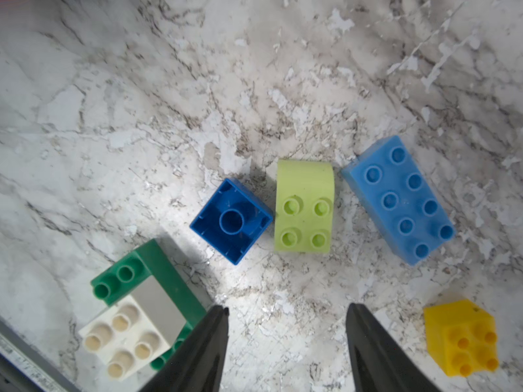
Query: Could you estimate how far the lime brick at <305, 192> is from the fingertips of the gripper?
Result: 5.8 centimeters
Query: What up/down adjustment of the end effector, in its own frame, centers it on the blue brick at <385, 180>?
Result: 4.1 centimeters up
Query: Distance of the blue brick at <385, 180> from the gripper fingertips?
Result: 8.4 centimeters
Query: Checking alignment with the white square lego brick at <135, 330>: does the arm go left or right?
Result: left
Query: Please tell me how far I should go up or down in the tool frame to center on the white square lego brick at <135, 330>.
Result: 1.3 centimeters down
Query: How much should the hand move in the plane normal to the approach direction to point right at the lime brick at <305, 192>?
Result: 1.2 centimeters right; 3.6 centimeters up
